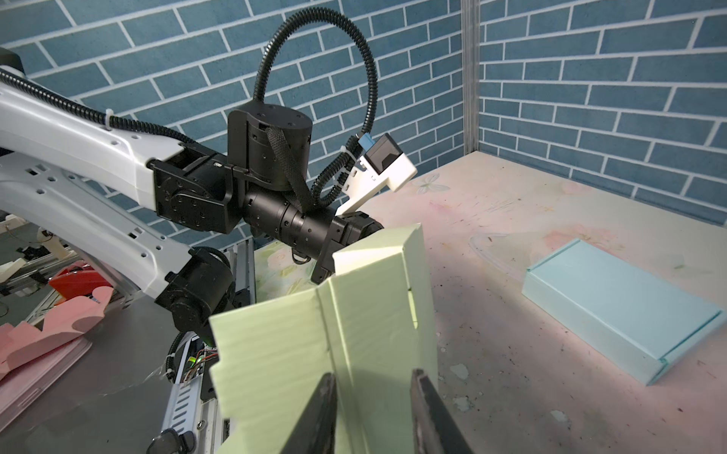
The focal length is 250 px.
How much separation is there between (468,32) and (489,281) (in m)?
0.64

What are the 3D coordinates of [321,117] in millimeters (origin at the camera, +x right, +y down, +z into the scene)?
(-121, -284, 647)

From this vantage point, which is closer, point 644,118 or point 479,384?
point 479,384

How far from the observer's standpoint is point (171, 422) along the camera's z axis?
0.36 m

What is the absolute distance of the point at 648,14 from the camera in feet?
1.32

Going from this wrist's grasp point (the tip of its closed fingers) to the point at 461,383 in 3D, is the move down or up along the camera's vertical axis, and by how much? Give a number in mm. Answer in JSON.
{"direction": "down", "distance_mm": 114}

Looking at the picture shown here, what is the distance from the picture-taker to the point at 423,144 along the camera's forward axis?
0.80 m

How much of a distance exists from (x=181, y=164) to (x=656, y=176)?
744mm

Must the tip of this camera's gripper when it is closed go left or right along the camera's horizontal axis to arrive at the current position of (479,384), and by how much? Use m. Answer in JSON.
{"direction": "right", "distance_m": 0.131}

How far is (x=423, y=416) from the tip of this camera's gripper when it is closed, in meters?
0.03

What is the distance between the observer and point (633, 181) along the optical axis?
50.4 cm

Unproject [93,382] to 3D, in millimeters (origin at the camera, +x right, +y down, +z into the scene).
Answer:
(-482, 235, 444)

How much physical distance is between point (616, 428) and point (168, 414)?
0.55 m

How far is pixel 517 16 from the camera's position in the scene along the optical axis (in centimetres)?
58.3

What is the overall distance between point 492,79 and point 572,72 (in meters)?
0.21

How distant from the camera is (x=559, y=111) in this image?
57.9cm

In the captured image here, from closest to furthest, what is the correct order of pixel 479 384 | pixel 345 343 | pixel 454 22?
pixel 345 343, pixel 479 384, pixel 454 22

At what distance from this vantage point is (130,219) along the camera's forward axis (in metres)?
0.33

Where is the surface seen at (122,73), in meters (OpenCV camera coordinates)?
(-0.459, -0.286, 0.476)

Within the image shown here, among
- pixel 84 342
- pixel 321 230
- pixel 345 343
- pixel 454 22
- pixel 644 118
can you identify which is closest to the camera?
pixel 345 343

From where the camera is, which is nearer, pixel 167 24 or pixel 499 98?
pixel 167 24

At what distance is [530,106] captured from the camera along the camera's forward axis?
2.087ft

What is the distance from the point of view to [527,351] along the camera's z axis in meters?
0.32

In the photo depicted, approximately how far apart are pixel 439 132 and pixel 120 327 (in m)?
0.93

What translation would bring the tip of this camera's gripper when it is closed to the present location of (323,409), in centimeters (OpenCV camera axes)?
(-1.2, -0.4, -2.1)

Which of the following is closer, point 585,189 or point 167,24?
point 167,24

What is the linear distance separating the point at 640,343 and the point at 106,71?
0.87m
